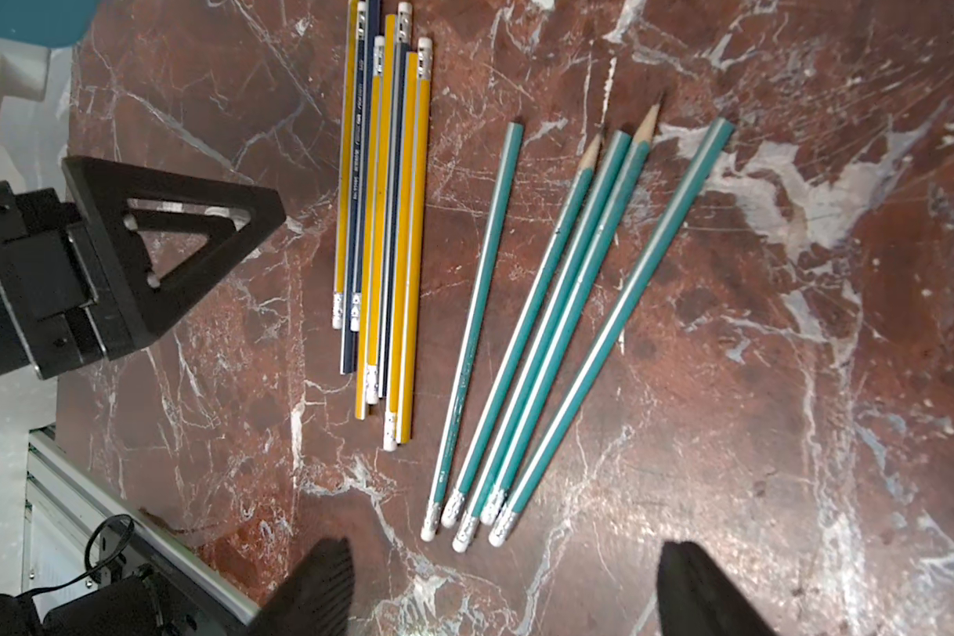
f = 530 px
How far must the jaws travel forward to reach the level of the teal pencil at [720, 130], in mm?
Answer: 121
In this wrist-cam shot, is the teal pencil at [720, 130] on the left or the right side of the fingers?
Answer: right
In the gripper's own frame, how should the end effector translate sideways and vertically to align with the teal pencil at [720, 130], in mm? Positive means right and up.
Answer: [74, 43]
